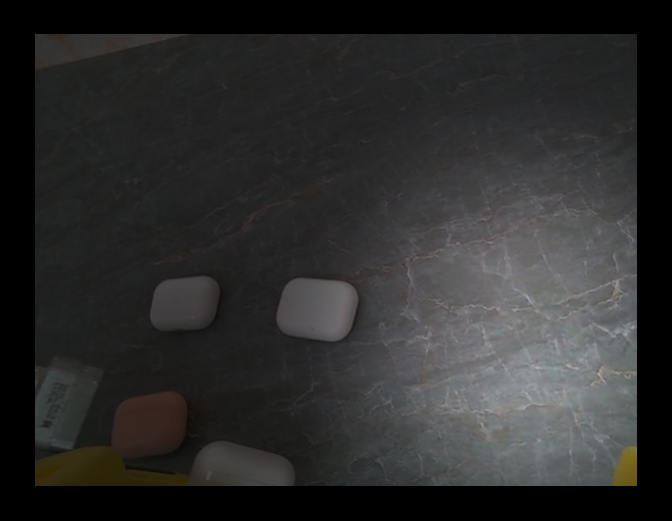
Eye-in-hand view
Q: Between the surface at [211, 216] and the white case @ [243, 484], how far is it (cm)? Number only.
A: 26.0
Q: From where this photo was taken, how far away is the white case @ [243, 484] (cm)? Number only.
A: 26.7
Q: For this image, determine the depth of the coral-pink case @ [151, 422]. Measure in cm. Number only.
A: 35.8
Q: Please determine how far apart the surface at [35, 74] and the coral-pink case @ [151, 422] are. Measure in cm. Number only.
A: 60.1
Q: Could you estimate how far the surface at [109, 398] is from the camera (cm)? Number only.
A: 40.8
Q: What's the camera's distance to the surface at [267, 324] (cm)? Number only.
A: 38.2
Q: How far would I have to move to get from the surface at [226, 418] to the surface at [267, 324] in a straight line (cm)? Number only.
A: 7.5
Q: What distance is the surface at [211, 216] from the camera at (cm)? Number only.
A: 46.0
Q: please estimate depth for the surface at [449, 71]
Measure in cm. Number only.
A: 43.3
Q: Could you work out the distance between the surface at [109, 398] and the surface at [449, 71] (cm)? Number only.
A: 40.1
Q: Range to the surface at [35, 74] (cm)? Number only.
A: 72.7
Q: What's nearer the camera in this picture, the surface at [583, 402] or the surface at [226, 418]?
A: surface at [583, 402]
